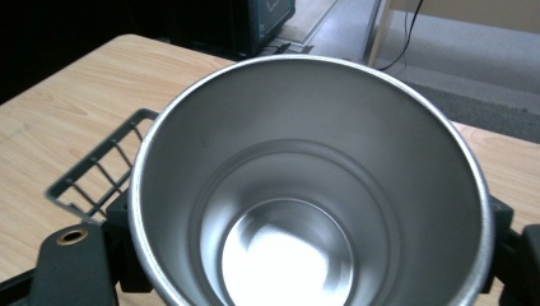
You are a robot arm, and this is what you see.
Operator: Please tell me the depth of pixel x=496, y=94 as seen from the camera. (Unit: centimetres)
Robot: 145.1
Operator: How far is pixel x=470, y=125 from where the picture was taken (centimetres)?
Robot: 131.0
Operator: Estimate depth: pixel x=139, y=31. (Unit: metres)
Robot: 1.297
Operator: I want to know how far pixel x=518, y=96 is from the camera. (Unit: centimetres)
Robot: 143.8
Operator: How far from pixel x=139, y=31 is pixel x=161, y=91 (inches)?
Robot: 43.8
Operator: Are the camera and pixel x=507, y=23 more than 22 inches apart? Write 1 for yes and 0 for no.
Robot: 1
